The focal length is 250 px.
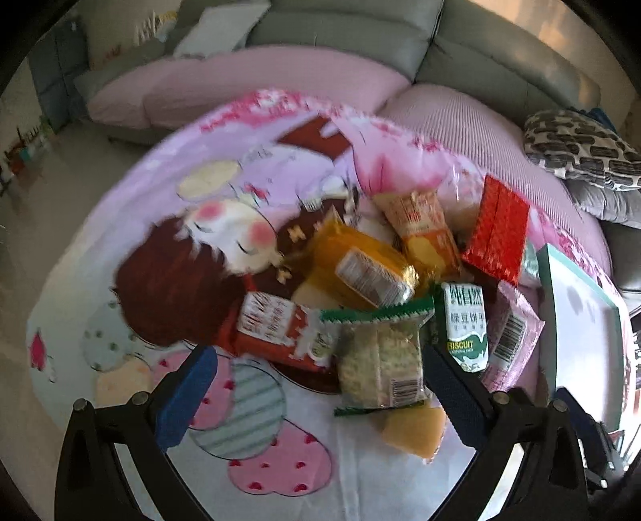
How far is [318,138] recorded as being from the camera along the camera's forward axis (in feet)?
0.869

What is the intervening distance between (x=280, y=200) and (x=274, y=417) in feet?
0.593

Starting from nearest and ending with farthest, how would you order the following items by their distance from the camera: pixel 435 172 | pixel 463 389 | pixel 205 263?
pixel 463 389
pixel 205 263
pixel 435 172

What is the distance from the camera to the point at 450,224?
205 millimetres

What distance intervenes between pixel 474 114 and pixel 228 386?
28.37 inches

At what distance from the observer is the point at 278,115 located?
11.32 inches

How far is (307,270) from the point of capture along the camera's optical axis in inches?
7.89

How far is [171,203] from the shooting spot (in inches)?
8.04

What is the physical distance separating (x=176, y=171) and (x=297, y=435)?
0.279 meters

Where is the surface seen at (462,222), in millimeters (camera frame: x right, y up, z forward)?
(135, 50, 199)

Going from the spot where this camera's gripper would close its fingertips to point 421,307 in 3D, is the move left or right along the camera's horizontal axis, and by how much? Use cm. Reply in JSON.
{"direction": "right", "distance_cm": 6.0}

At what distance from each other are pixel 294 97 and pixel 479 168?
1.060 feet

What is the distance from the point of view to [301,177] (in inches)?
9.11

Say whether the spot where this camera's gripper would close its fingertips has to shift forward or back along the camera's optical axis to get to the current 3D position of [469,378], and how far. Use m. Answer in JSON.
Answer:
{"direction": "back", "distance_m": 0.057}

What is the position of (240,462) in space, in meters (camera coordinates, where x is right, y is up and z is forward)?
(-0.053, -0.127, 0.126)

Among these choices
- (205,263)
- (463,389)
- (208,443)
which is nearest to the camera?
(463,389)

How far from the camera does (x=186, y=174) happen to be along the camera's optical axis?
0.220m

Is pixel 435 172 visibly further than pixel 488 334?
Yes

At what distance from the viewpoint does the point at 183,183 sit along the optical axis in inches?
8.47

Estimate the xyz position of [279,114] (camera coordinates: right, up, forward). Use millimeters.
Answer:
(-56, 227, 290)

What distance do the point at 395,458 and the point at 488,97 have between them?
39.47 inches

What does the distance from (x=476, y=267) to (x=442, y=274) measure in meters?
0.029

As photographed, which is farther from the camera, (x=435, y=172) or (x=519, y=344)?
(x=435, y=172)

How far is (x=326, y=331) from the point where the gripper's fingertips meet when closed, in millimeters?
24

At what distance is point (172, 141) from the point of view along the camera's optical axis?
0.796ft

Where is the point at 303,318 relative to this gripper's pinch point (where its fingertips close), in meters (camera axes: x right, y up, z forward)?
(-0.010, 0.007, 0.029)

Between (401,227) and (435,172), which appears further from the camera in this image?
(435,172)
